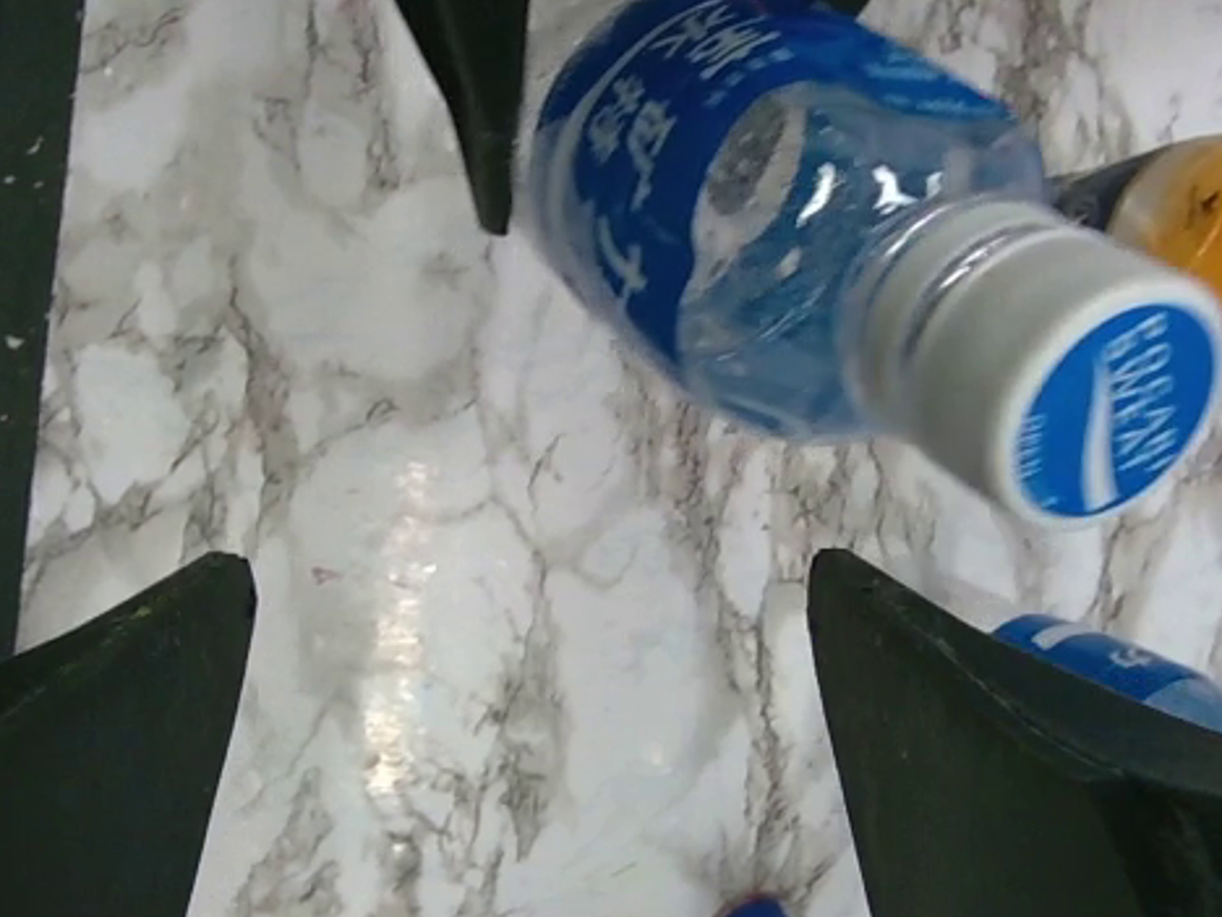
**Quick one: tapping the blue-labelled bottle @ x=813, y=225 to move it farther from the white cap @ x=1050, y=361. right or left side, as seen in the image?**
Right

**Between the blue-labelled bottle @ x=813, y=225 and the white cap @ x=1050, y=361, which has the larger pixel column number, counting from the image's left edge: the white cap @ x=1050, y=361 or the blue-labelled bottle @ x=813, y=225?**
The white cap

